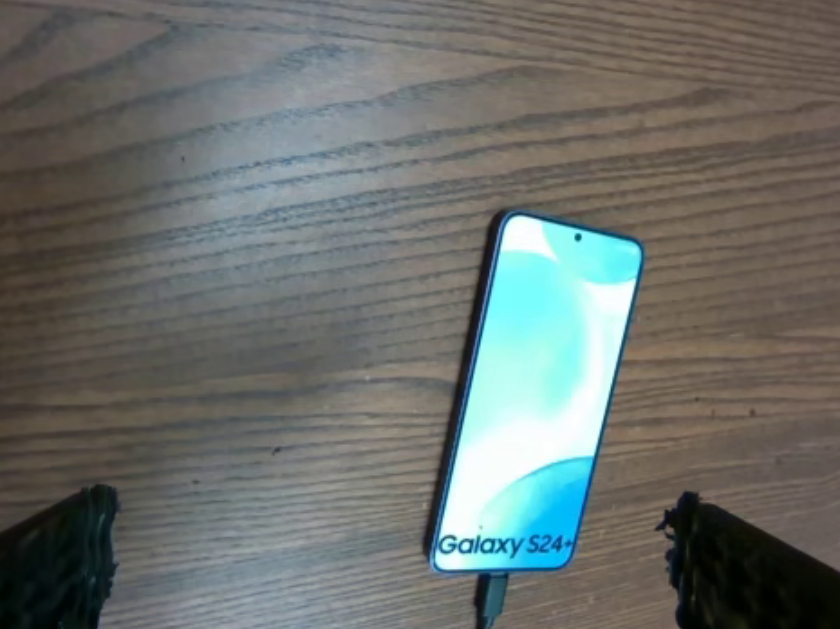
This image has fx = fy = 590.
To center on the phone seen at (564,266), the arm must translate right.
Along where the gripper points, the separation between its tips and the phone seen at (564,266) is 0.160 m.
